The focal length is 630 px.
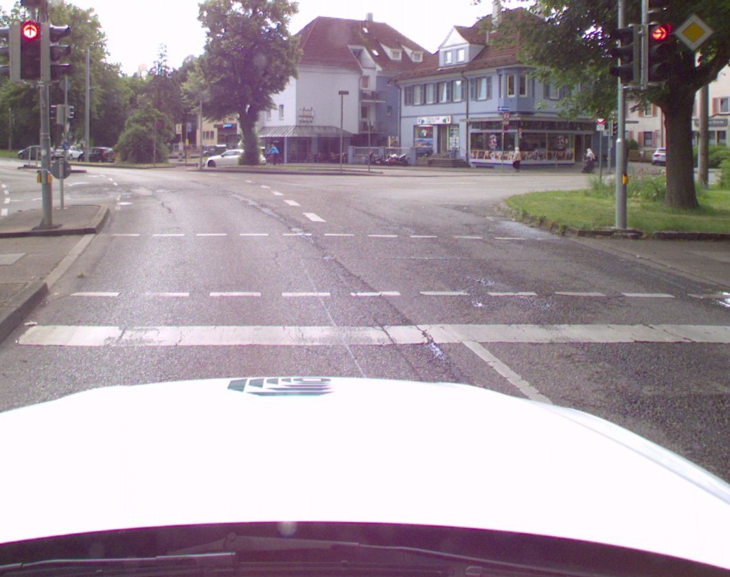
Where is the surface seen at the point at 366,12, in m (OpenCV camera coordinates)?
(0.23, -28.14, 62.88)

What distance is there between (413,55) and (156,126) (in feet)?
105

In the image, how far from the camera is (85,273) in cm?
691

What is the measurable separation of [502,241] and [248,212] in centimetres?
553

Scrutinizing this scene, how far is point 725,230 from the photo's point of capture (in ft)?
38.7

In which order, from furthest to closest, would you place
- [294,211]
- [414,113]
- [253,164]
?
[414,113]
[253,164]
[294,211]

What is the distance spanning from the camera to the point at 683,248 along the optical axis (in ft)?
33.3

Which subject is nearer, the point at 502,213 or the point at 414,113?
the point at 502,213

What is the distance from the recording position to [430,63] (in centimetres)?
5157

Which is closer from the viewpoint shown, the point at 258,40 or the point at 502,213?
the point at 502,213

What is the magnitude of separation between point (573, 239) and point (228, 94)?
29.7 metres

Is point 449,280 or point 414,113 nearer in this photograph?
point 449,280

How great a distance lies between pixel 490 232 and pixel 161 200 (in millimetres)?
8825

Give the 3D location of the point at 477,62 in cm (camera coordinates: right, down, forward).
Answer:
(818, -1620, 4589)

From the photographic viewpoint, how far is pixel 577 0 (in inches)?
563

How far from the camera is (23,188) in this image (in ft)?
65.0

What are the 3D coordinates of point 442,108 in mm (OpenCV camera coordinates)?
(6008, -13867, 49476)

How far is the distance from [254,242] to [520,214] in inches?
257

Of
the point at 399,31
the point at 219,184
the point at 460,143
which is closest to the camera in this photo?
the point at 219,184

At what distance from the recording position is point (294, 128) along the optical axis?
5415cm

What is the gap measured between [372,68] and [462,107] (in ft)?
45.8

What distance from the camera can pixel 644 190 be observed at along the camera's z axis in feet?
67.5

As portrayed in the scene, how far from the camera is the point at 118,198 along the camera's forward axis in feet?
53.5
